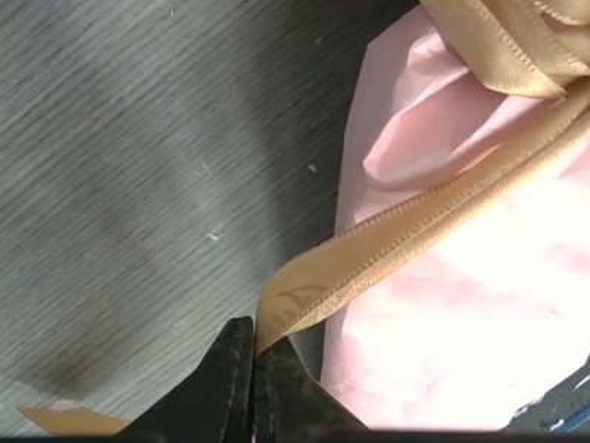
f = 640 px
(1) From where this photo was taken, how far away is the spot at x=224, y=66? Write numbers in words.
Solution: One hundred fifty-eight millimetres.
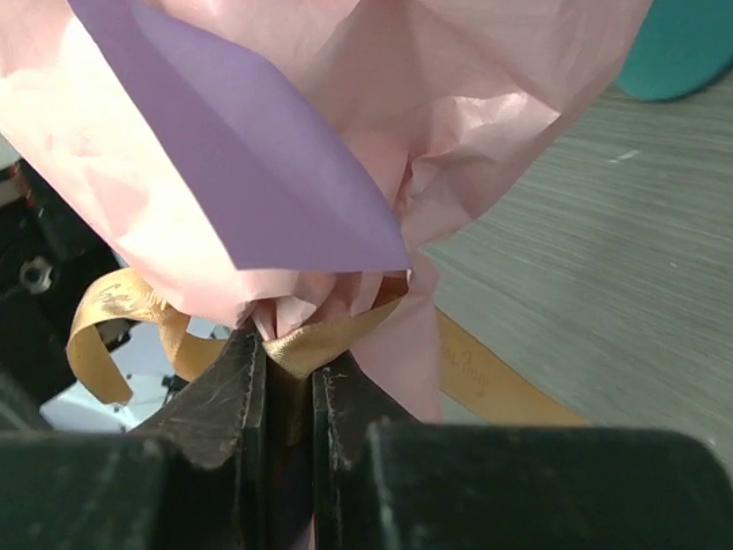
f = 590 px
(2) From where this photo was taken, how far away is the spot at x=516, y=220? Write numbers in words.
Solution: Five hundred fifty-two millimetres.
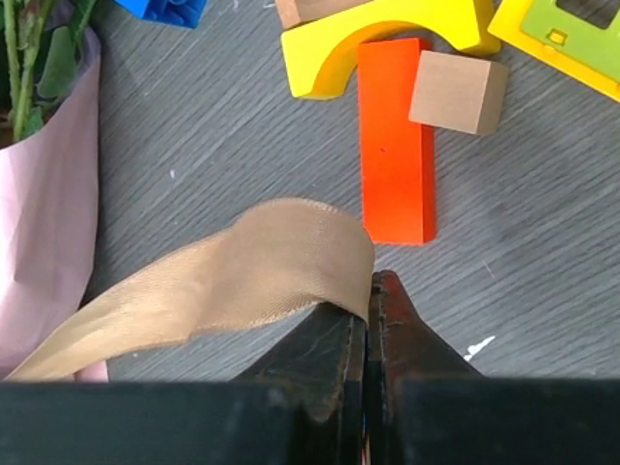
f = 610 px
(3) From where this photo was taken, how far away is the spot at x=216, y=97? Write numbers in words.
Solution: Two hundred eighty-three millimetres.
